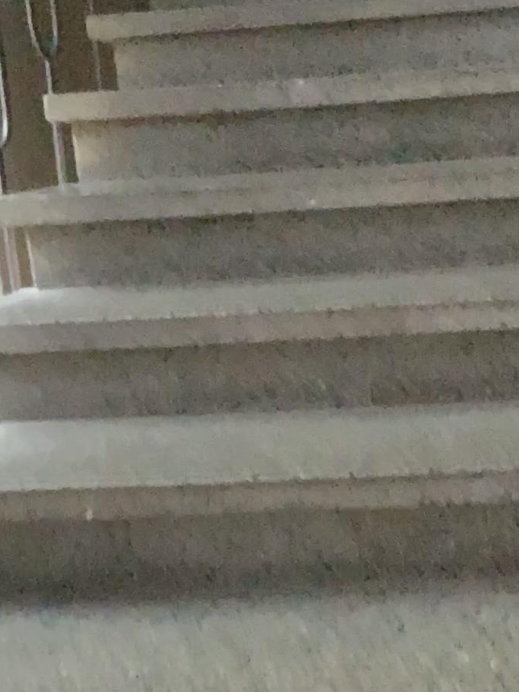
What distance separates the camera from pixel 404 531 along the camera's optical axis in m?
1.55

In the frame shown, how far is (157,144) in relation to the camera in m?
2.45

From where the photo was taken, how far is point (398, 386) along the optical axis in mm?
1829

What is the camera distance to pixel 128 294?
198 cm

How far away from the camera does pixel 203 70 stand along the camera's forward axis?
2.63m

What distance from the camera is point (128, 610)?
159cm

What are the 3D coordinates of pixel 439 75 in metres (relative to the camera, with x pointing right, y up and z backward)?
(0.36, 0.53, -2.50)

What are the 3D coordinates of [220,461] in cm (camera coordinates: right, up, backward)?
(-5, -15, -164)

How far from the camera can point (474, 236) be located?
2143mm

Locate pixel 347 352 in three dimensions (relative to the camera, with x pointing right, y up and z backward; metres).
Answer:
(0.13, -0.01, -1.85)

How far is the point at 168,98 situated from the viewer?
2463 mm

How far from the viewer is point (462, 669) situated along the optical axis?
4.39 feet
